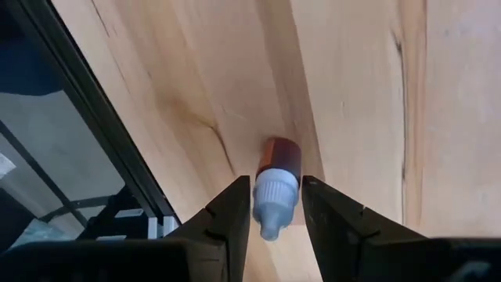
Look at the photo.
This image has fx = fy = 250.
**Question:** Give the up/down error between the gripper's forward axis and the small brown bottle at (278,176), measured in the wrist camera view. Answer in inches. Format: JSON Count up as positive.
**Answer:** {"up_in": 0.3}

